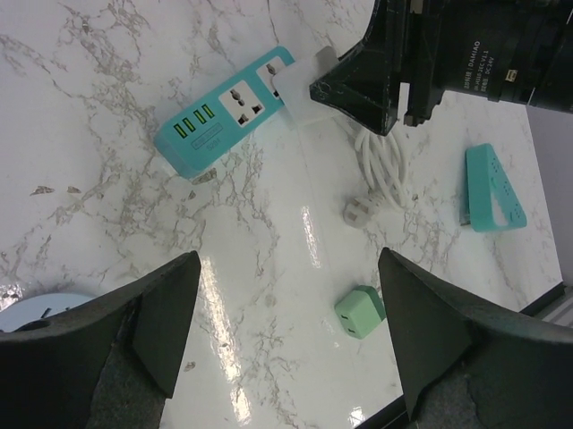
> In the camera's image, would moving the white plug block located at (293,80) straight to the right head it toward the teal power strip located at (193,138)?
No.
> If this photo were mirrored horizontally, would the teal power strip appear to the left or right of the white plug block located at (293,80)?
Right.
